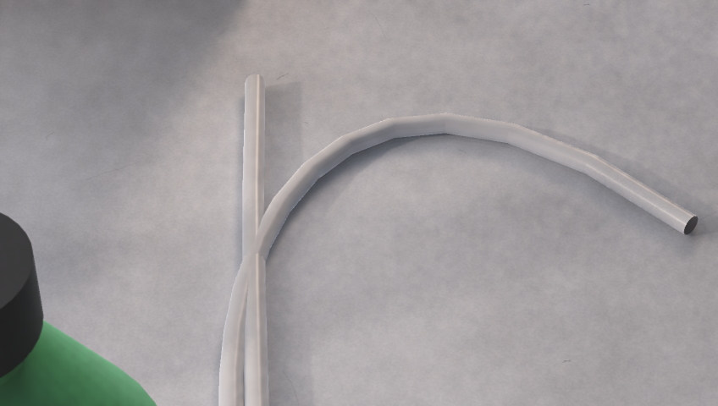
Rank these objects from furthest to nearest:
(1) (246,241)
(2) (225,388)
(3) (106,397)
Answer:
1. (1) (246,241)
2. (2) (225,388)
3. (3) (106,397)

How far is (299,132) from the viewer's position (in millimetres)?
535

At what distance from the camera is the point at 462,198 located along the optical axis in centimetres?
51.0

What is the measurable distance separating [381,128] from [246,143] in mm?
43

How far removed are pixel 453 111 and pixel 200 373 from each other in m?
0.141

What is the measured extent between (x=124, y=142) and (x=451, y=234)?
11.3 centimetres

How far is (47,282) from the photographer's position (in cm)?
48.0

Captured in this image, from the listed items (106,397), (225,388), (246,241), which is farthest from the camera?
(246,241)

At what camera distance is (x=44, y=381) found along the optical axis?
0.261 meters

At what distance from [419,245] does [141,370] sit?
9.3 centimetres

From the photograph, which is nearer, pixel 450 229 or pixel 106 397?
pixel 106 397

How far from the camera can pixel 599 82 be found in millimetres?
557

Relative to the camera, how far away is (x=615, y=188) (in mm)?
508

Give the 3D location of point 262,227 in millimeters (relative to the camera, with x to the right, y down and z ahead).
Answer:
(-28, 7, 489)

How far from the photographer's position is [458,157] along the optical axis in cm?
52.5

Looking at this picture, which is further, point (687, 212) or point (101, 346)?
point (687, 212)

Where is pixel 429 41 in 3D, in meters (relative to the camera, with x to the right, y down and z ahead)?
(0.025, -0.056, 0.575)

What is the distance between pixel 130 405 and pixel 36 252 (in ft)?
0.713

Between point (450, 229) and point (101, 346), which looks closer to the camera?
point (101, 346)

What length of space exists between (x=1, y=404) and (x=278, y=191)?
0.253 metres

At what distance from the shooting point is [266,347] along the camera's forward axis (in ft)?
1.489

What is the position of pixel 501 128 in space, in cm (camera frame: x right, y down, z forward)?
(4.6, -2.4, 52.7)

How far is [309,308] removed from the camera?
0.472 meters
